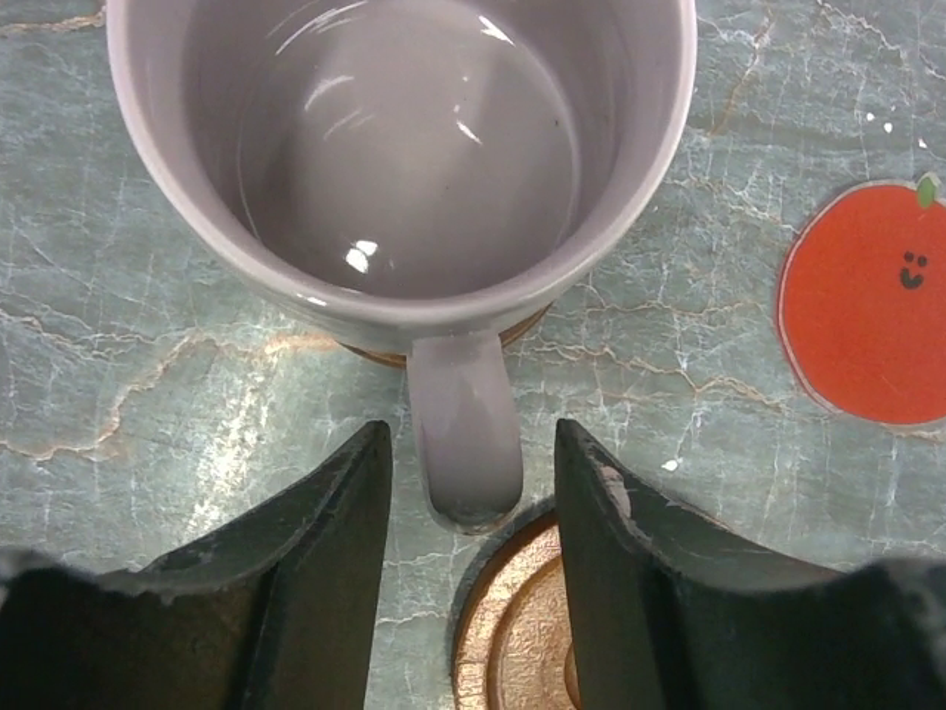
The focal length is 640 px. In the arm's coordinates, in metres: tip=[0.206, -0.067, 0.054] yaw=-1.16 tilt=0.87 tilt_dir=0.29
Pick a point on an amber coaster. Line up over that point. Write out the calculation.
Amber coaster: at (513, 639)
Where the gripper would land: (470, 436)
Offset right in the picture ~ 0.018 m
Offset up in the picture ~ -0.068 m
Picture right, in the arm's axes = (cos(yaw), sin(yaw)) = (cos(-1.16), sin(-1.16)) = (0.399, -0.917)
Picture up, in the arm's axes = (-sin(yaw), cos(yaw)) = (0.917, 0.399)
Move = offset right * picture right + offset up * picture up = 0.018 * (0.399, -0.917) + (-0.068) * (0.917, 0.399) = (-0.055, -0.044) m
Target = tip + move = (0.206, -0.067) + (-0.055, -0.044) = (0.151, -0.111) m
Length of the move = sqrt((-0.055)**2 + (-0.044)**2) = 0.070 m
Lined up before the move (within 0.02 m)? 0.070 >= 0.02, so no
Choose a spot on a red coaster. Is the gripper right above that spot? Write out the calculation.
Red coaster: at (897, 309)
Where the gripper would land: (470, 436)
Offset right in the picture ~ 0.150 m
Offset up in the picture ~ 0.032 m
Picture right, in the arm's axes = (cos(yaw), sin(yaw)) = (cos(-1.16), sin(-1.16)) = (0.399, -0.917)
Picture up, in the arm's axes = (-sin(yaw), cos(yaw)) = (0.917, 0.399)
Move = offset right * picture right + offset up * picture up = 0.150 * (0.399, -0.917) + 0.032 * (0.917, 0.399) = (0.089, -0.125) m
Target = tip + move = (0.206, -0.067) + (0.089, -0.125) = (0.295, -0.192) m
Length of the move = sqrt(0.089**2 + (-0.125)**2) = 0.153 m
Lined up (within 0.02 m)? 0.153 >= 0.02, so no
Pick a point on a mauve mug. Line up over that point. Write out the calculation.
Mauve mug: at (405, 151)
Where the gripper would land: (470, 436)
Offset right in the picture ~ -0.014 m
Offset up in the picture ~ 0.074 m
Picture right, in the arm's axes = (cos(yaw), sin(yaw)) = (cos(-1.16), sin(-1.16)) = (0.399, -0.917)
Picture up, in the arm's axes = (-sin(yaw), cos(yaw)) = (0.917, 0.399)
Move = offset right * picture right + offset up * picture up = -0.014 * (0.399, -0.917) + 0.074 * (0.917, 0.399) = (0.062, 0.042) m
Target = tip + move = (0.206, -0.067) + (0.062, 0.042) = (0.268, -0.025) m
Length of the move = sqrt(0.062**2 + 0.042**2) = 0.075 m
Lined up before the move (within 0.02 m)? 0.075 >= 0.02, so no
